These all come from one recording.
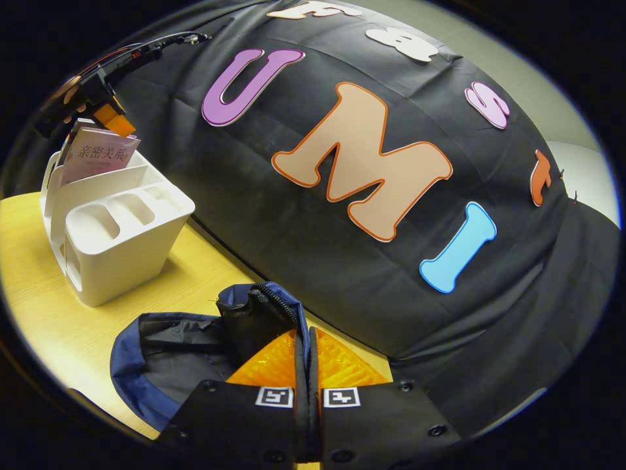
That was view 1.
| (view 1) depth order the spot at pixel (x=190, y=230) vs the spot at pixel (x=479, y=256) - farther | the spot at pixel (x=190, y=230) |
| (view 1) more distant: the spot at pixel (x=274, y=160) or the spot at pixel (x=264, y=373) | the spot at pixel (x=274, y=160) |
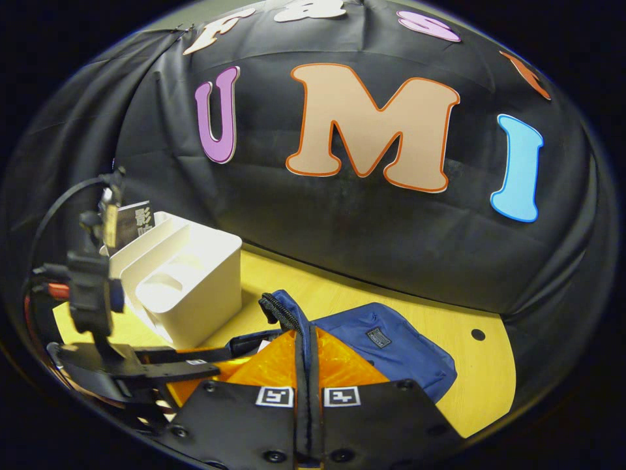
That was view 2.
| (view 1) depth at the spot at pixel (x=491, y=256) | 47.6 cm |
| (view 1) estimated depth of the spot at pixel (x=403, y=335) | 63.2 cm |
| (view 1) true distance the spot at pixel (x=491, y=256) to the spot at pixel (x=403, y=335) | 44.0 cm |
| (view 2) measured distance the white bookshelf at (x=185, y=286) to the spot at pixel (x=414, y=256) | 52.3 cm |
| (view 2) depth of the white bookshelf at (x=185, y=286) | 27.9 cm |
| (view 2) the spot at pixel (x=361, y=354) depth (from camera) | 32.0 cm |
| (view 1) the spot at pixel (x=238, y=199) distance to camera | 53.4 cm |
